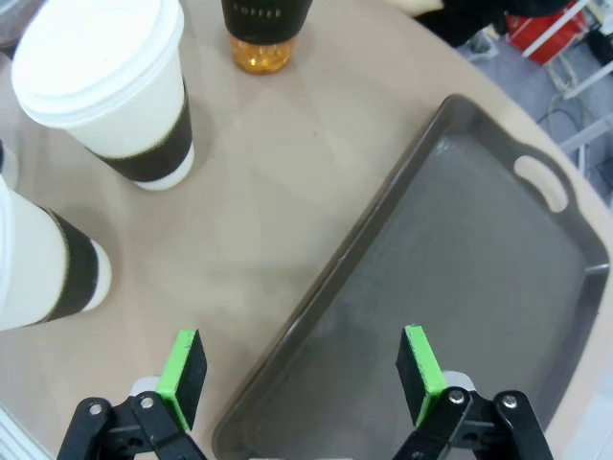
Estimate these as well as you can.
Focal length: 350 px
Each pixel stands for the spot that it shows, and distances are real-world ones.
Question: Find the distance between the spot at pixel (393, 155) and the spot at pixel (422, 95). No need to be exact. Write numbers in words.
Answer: Eight centimetres.

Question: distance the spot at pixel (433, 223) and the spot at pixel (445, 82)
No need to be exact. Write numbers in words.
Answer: Sixteen centimetres.

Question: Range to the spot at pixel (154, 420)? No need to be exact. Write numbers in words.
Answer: Eight centimetres.

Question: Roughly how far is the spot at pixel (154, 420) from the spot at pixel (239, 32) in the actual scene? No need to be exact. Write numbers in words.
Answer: Twenty-six centimetres.

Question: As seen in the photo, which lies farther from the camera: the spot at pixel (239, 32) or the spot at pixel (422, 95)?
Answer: The spot at pixel (422, 95).

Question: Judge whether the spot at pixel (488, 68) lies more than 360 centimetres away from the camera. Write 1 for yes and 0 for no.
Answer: 0

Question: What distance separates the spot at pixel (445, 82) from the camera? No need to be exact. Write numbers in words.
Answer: Thirty-three centimetres.

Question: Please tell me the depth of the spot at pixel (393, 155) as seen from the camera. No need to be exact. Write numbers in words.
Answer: Thirty centimetres.

